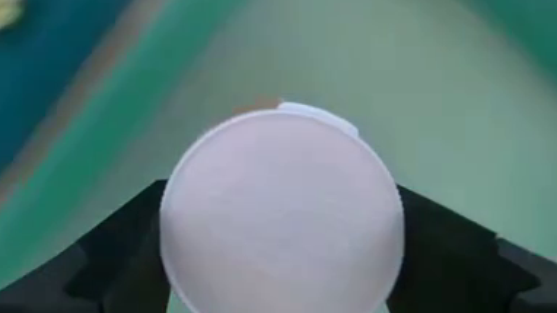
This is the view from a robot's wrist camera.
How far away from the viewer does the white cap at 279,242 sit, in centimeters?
8.7

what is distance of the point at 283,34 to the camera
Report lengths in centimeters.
18.1

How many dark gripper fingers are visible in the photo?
Two

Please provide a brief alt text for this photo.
A round white lid is seen from above between two dark gripper fingers, with a blurred green background.

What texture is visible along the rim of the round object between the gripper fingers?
Fine ridges

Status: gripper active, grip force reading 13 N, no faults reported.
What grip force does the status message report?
13 N

